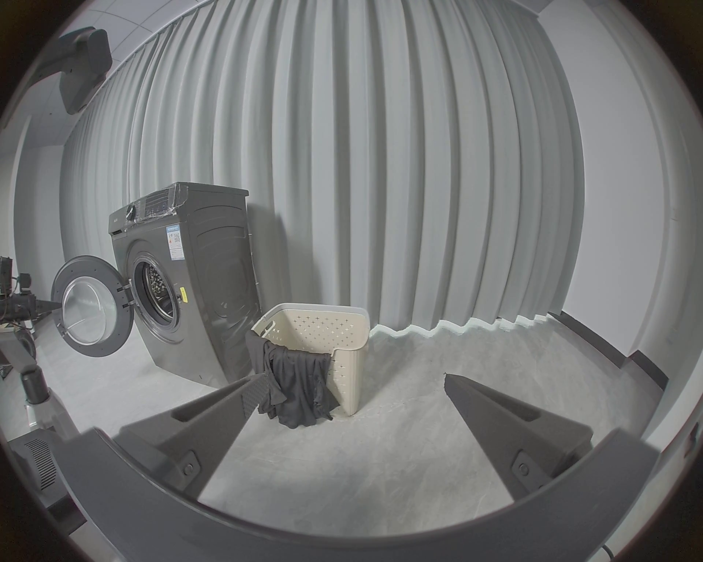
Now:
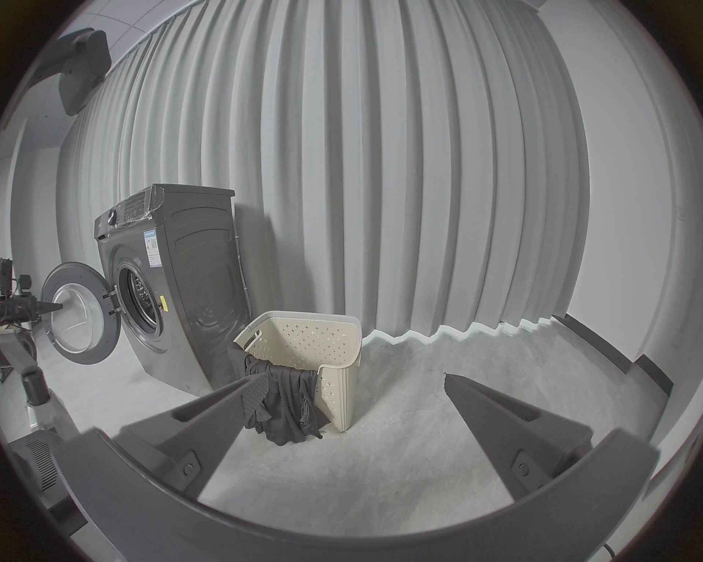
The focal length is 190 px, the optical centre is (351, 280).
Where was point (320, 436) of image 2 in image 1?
[330, 418]
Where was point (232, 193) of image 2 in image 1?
[246, 193]
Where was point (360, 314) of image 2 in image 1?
[366, 308]
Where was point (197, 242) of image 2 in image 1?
[216, 238]
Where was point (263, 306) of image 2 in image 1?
[273, 301]
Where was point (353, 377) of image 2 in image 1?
[361, 362]
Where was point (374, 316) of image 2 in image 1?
[377, 311]
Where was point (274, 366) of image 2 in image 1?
[290, 351]
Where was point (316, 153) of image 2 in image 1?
[325, 157]
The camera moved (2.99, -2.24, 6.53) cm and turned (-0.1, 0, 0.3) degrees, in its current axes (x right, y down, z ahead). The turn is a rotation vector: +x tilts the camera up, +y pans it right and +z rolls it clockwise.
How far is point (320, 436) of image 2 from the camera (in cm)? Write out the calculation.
In image 1: (330, 418)
Lens distortion: too large to triangulate
Estimated depth ≈ 46.5 cm
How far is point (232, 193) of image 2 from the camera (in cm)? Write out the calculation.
In image 1: (246, 193)
Lens distortion: too large to triangulate
Estimated depth ≈ 70.9 cm
